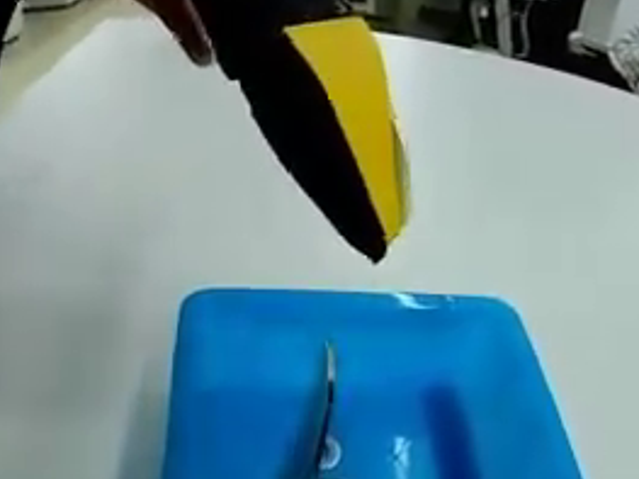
Prompt: Find the depth of point 178,346.
Response: 15.6 cm

Prompt: How far is point 205,453 away from point 178,346?
Response: 4.8 cm

Prompt: Could you estimate how far point 234,365 is from the camera?
Response: 18.5 cm

